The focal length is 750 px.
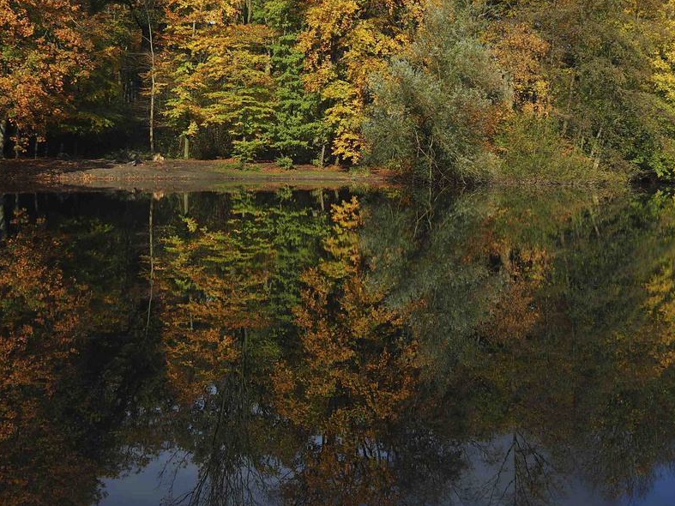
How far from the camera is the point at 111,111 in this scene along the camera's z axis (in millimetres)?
38249

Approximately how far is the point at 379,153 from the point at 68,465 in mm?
23774

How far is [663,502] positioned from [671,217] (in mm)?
16571

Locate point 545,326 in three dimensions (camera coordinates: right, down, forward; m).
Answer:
(2.15, 0.75, 7.82)

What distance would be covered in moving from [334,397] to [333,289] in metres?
3.85

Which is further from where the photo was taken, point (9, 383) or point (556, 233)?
point (556, 233)

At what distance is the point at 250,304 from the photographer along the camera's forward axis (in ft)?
29.0

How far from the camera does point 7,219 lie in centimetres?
1726

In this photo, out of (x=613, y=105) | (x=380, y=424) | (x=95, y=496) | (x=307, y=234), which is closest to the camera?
(x=95, y=496)

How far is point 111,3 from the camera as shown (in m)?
36.9

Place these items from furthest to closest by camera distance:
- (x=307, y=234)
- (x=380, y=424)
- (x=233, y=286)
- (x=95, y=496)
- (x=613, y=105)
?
(x=613, y=105) > (x=307, y=234) > (x=233, y=286) > (x=380, y=424) > (x=95, y=496)

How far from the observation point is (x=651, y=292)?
961 centimetres

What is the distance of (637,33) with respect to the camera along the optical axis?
29.0 m

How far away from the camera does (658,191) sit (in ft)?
102

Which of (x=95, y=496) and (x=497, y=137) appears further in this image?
(x=497, y=137)

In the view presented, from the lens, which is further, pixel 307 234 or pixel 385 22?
pixel 385 22

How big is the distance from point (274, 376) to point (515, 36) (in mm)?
25520

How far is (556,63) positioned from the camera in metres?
29.9

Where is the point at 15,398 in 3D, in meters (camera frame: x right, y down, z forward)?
(-2.38, 1.06, 5.78)

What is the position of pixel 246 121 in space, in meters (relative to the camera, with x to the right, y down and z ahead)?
(-4.10, -5.99, 34.02)

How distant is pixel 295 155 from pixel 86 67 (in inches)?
454

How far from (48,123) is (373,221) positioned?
75.3ft

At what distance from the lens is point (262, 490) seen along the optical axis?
4.51 m
